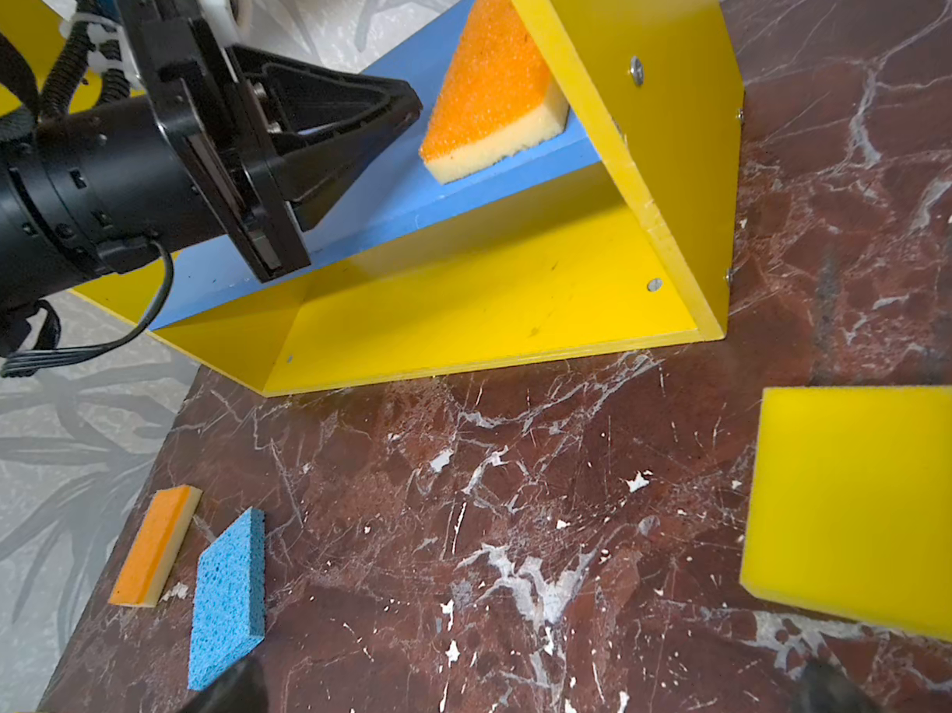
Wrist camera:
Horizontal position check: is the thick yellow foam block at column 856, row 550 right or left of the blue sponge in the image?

right

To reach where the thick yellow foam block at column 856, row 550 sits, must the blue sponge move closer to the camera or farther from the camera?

closer

